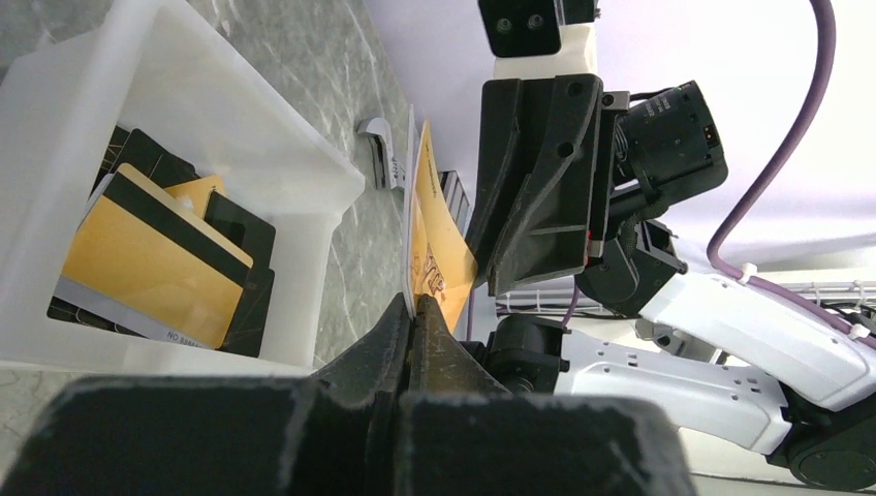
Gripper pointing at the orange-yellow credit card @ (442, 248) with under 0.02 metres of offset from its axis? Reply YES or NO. YES
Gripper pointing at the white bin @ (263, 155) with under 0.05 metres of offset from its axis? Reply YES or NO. NO
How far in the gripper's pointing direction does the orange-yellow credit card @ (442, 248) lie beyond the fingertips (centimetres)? Close to 2.1 centimetres.
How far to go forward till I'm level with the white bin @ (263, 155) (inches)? 3.9 inches.
